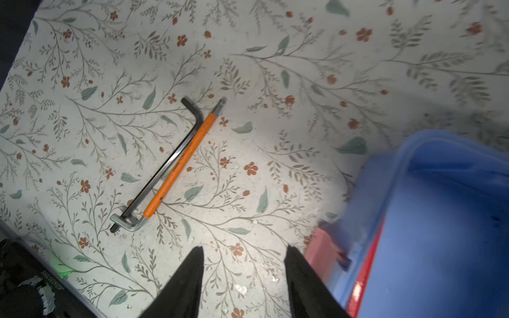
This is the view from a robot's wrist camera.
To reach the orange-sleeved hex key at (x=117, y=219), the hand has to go left.
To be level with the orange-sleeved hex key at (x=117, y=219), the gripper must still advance 11.8 cm.
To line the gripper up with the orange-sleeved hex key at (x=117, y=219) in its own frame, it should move 16.9 cm to the left and 9.2 cm down.
